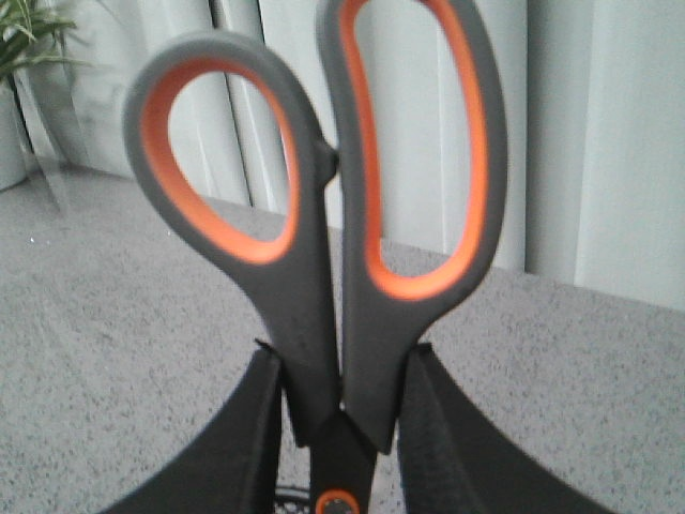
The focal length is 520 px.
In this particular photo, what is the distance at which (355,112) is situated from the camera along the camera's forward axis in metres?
0.110

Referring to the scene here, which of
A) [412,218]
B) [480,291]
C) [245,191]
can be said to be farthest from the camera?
[245,191]

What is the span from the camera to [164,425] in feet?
1.048

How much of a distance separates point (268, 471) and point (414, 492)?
2.9 centimetres

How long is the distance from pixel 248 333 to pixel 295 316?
0.970 feet

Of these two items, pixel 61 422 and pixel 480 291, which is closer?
pixel 61 422

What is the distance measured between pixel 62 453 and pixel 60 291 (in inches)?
8.56

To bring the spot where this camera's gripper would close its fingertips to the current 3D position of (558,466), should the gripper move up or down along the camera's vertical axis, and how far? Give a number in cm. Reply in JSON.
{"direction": "down", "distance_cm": 8.0}

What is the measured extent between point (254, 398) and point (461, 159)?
15.13 inches

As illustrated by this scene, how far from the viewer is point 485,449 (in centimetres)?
7.5

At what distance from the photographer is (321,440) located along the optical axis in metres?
0.126

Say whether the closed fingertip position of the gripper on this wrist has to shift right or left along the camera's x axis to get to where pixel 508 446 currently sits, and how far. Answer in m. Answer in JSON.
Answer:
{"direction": "right", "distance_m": 0.023}

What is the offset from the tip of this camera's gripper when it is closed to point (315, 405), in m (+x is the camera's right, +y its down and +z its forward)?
(-0.008, 0.005, 0.004)

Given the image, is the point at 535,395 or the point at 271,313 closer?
the point at 271,313

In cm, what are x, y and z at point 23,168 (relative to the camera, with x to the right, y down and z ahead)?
(-51.2, -12.2, 83.7)

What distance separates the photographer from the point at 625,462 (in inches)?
10.59

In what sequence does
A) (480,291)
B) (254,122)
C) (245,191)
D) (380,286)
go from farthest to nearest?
(245,191) → (254,122) → (480,291) → (380,286)

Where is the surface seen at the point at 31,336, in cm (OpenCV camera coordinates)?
(-25.0, 7.2, 42.1)

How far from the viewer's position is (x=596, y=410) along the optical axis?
0.988 feet

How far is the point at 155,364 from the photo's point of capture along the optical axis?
1.228 feet

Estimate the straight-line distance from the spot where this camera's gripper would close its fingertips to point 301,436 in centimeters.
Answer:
1.9

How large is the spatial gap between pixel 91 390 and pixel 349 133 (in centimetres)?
32.3

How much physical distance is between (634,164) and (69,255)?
0.534 m

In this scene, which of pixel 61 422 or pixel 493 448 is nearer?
pixel 493 448

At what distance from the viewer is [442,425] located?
8.1 centimetres

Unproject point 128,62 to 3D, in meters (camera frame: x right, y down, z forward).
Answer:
(-0.281, -0.236, 0.682)

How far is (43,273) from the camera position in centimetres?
52.2
